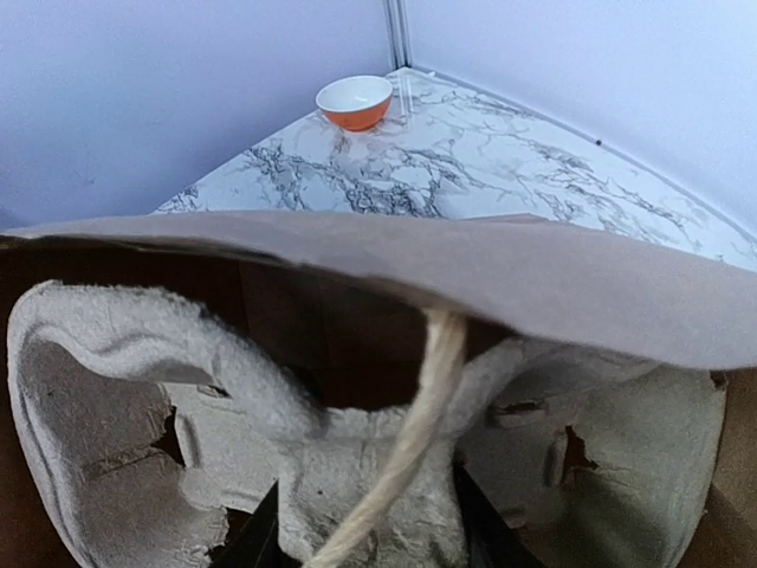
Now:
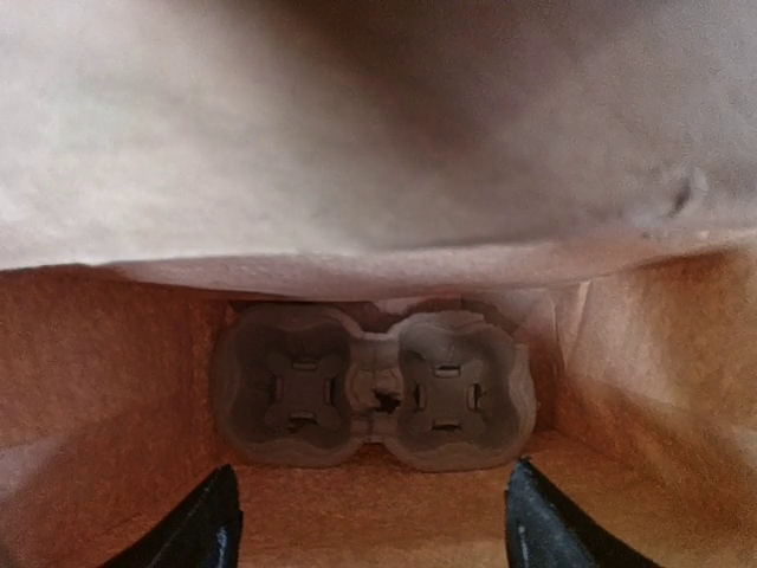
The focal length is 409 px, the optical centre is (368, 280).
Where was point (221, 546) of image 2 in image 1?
on the gripper
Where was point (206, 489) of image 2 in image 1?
on the gripper
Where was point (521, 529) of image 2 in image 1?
on the gripper
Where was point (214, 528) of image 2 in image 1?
on the gripper
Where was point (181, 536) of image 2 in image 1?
on the gripper
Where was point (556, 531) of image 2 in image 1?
on the gripper
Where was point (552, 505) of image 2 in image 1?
on the gripper
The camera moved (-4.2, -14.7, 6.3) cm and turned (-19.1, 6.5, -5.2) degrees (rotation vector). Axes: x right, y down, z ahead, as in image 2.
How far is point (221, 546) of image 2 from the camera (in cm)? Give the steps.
Same point in image 1: it moves with the camera, so can't triangulate
Depth ≈ 7.9 cm
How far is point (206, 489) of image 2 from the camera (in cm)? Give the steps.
Same point in image 1: it moves with the camera, so can't triangulate
Depth ≈ 7.7 cm
